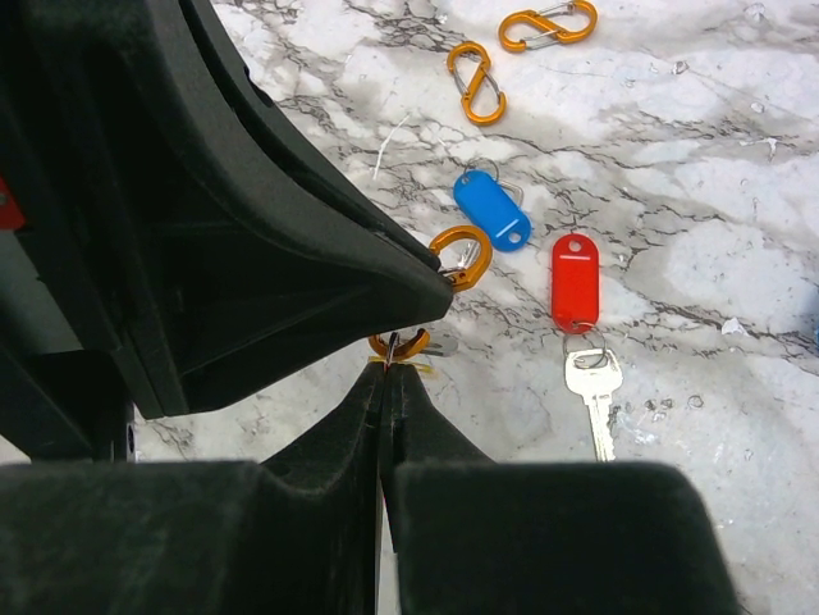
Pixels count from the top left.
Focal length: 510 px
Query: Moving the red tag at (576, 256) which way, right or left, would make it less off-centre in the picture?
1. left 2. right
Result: 1
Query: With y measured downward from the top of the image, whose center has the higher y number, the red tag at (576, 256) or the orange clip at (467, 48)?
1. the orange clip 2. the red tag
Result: 2
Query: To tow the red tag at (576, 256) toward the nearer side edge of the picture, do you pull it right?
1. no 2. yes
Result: 2
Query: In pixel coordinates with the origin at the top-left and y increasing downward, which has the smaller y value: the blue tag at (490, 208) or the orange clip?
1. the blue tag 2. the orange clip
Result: 2
